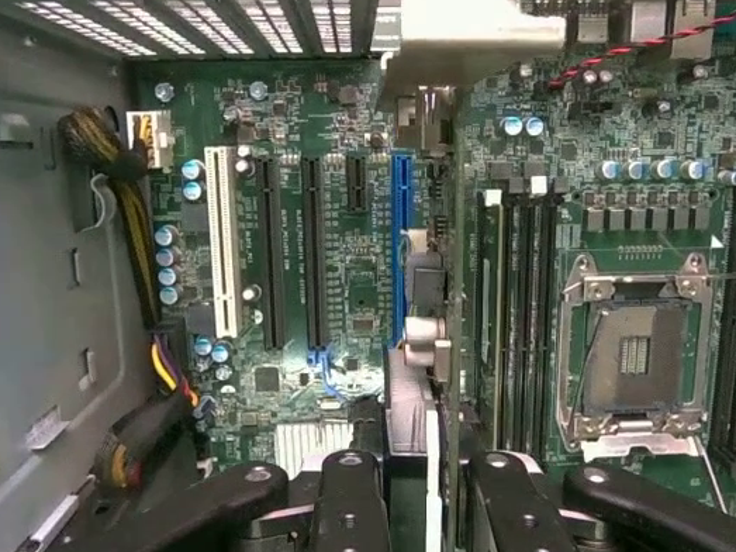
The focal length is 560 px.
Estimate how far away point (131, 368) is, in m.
0.243
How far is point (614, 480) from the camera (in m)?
0.100
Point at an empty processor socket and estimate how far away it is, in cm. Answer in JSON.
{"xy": [636, 354], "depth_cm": 27.5}
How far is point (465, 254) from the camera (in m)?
0.263
